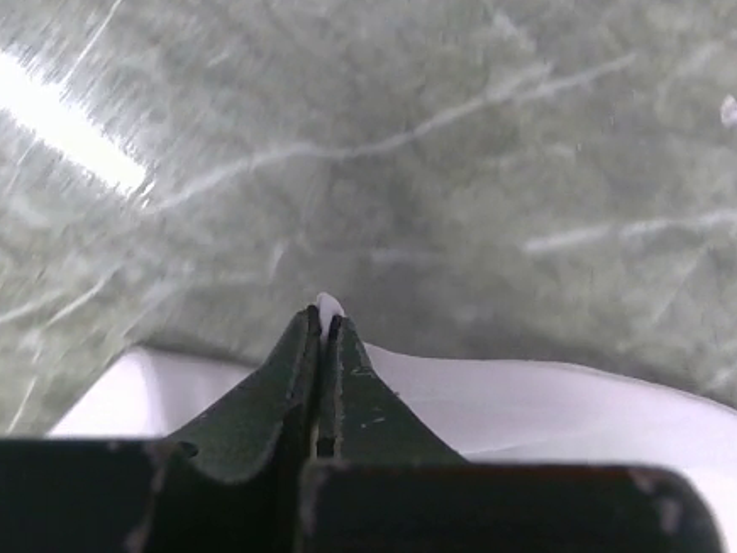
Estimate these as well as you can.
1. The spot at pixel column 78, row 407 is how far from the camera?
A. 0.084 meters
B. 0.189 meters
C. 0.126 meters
B. 0.189 meters
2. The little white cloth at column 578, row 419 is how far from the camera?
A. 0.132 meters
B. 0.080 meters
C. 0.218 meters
C. 0.218 meters
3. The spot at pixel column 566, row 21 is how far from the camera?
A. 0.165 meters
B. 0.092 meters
A. 0.165 meters
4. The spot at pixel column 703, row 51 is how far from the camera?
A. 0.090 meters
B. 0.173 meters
B. 0.173 meters
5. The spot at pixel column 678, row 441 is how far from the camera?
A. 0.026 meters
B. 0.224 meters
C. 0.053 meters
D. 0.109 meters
B. 0.224 meters
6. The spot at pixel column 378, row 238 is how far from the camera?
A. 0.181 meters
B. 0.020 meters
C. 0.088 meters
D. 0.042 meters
A. 0.181 meters
